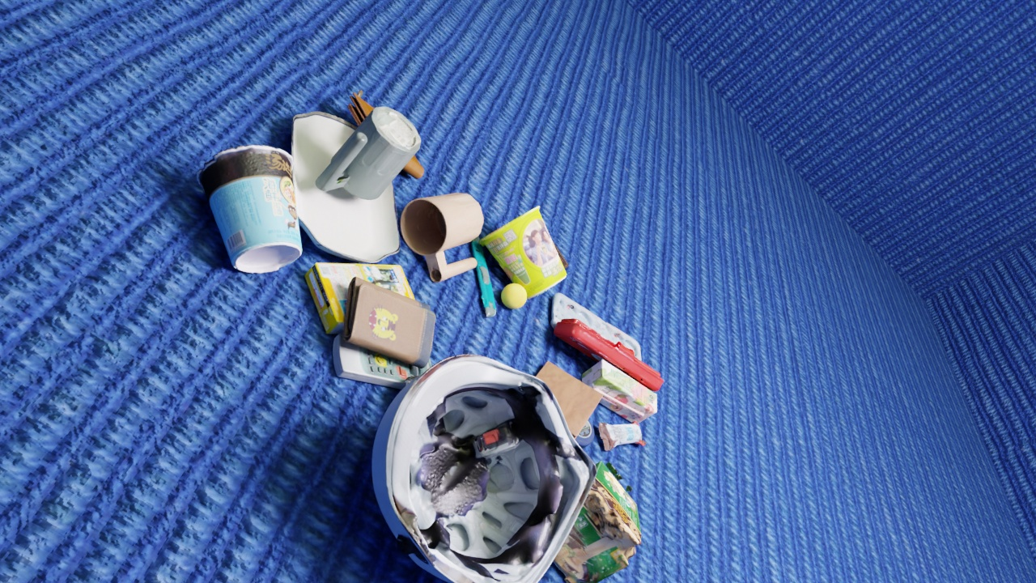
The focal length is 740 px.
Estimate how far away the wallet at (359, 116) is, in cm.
114.6
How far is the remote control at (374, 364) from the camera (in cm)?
91.6
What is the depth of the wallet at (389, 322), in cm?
91.4
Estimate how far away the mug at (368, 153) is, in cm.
99.7
